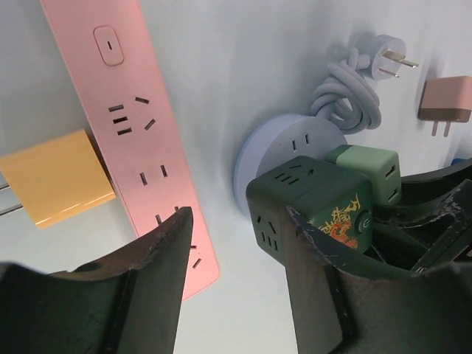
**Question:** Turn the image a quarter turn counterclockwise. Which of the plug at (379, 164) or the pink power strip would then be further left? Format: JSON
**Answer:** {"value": "the pink power strip"}

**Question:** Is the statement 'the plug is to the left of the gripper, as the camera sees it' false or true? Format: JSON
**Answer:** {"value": "false"}

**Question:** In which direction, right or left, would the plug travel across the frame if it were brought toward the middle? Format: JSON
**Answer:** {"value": "left"}

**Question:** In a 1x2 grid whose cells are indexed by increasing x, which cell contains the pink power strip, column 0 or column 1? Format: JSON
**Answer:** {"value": "column 0"}

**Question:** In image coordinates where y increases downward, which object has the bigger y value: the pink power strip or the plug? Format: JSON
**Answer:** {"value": "the plug"}

